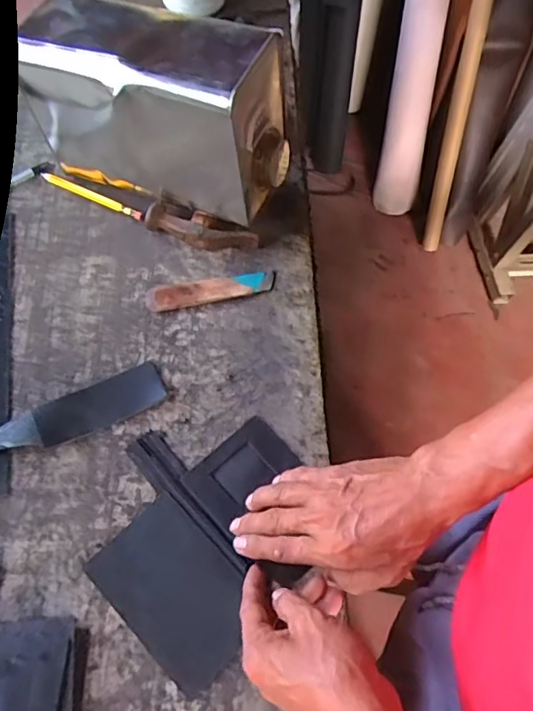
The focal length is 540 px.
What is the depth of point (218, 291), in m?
0.542
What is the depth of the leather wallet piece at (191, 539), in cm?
45.9
